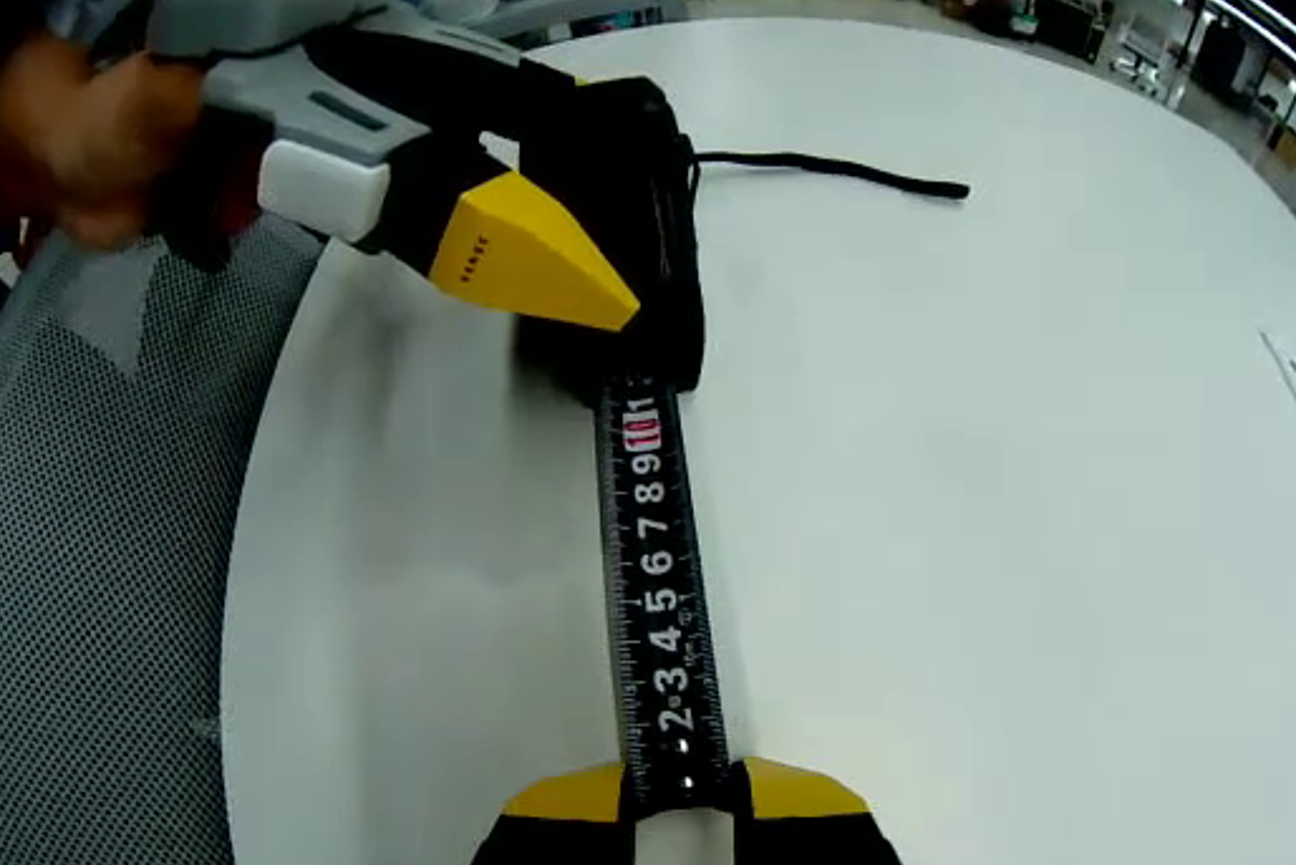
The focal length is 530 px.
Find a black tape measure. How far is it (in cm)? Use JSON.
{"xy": [676, 757], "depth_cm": 11.2}
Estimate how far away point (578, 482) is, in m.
0.16
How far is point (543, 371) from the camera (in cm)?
17.6
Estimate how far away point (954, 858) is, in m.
0.11
